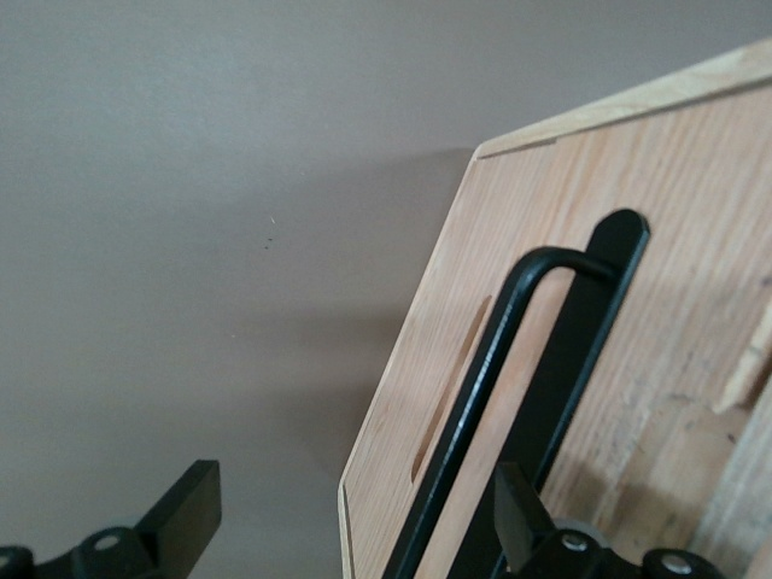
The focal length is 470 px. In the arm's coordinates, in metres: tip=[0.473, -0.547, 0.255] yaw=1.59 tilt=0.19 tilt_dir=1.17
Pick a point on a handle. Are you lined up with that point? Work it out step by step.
Handle: at (483, 399)
Spot straight below the gripper: (323, 288)
Offset right in the picture ≈ 0.040 m
Offset up in the picture ≈ 0.020 m, ignoring height (the point only appears below the landing spot because of the viewpoint)
Picture right, in the arm's axes = (cos(yaw), sin(yaw)) = (cos(1.59), sin(1.59)) = (-0.019, 1.000)
Picture up, in the arm's axes = (-sin(yaw), cos(yaw)) = (-1.000, -0.019)
Move = offset right × picture right + offset up × picture up = 0.040 × (-0.019, 1.000) + 0.020 × (-1.000, -0.019) = (-0.021, 0.040) m
Goal = tip + move = (0.473, -0.547) + (-0.021, 0.040) = (0.452, -0.507) m
Distance to move = √((-0.021)² + 0.040²) = 0.045 m
Lined up (within 0.02 m)? 0.045 ≥ 0.02, so no
